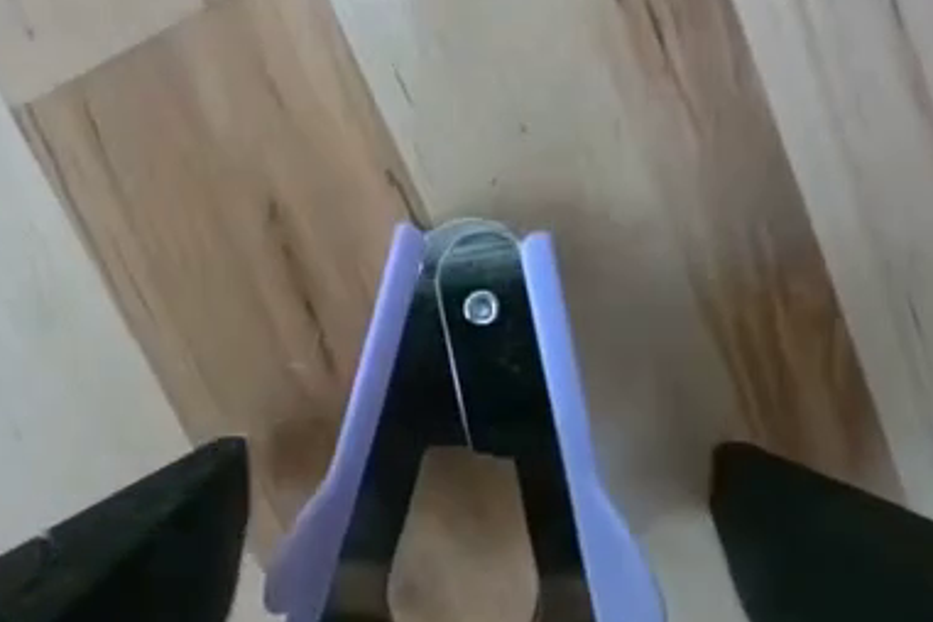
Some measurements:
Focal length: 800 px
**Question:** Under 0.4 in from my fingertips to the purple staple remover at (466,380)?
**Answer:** No

